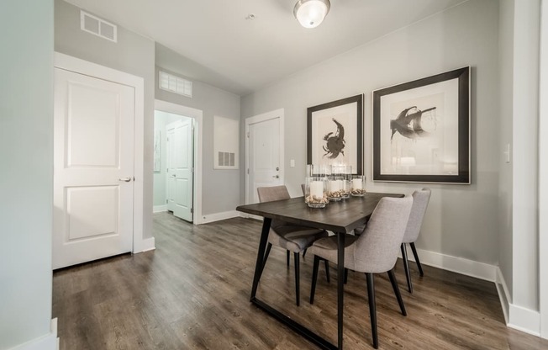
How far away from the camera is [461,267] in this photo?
211 centimetres

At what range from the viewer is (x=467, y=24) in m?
2.07

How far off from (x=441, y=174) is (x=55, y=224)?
4.03m

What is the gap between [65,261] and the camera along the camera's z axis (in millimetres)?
2191

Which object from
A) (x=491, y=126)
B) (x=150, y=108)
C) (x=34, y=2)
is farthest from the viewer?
(x=150, y=108)

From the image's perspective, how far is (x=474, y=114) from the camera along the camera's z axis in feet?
6.73

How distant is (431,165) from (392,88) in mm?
1005

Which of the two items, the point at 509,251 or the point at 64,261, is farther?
the point at 64,261

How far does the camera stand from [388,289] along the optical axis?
5.93 feet

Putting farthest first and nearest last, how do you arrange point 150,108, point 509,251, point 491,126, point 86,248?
point 150,108 > point 86,248 > point 491,126 > point 509,251

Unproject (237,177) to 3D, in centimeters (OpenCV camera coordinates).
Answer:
(-82, 7, 471)

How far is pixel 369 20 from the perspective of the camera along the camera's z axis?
2342mm

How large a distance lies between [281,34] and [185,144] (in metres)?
2.82

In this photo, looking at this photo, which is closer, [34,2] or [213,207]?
[34,2]

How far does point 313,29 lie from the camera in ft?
8.16

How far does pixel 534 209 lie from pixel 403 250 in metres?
0.82

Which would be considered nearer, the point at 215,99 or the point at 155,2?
the point at 155,2

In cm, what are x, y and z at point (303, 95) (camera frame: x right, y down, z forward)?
(50, -134, 353)

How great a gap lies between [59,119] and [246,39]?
226 centimetres

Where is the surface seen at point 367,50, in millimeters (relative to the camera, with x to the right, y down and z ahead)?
(1237, -1636, 2758)

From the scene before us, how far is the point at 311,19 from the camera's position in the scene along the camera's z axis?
6.37 ft

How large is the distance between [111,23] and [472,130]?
13.4 feet

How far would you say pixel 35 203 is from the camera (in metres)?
1.06
